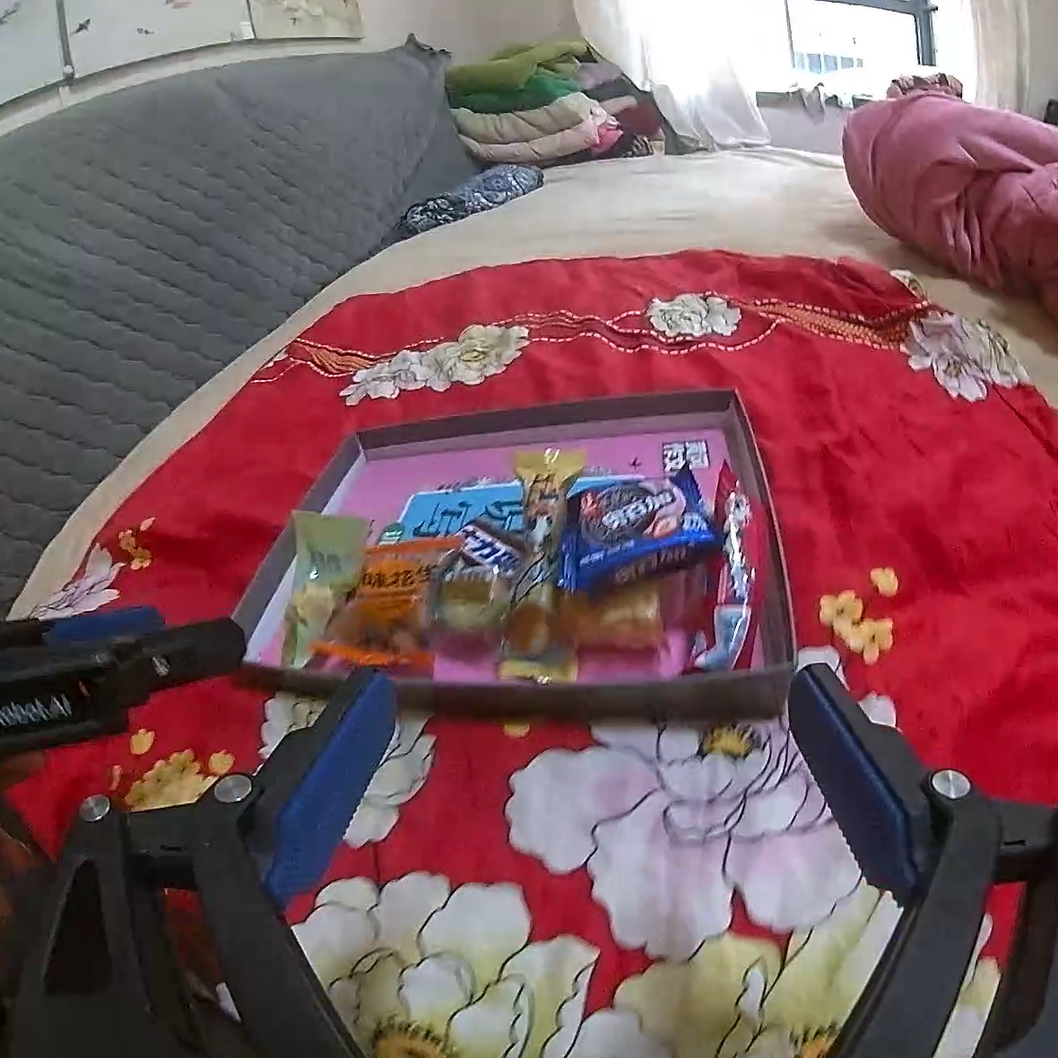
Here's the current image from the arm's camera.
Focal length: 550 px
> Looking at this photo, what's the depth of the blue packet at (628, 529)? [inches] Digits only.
9.6
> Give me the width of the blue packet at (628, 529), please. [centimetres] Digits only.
6.8
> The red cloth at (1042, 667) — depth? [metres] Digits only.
0.196
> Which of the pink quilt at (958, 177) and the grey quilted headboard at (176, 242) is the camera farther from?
grey quilted headboard
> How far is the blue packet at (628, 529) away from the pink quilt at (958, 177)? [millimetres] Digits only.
667
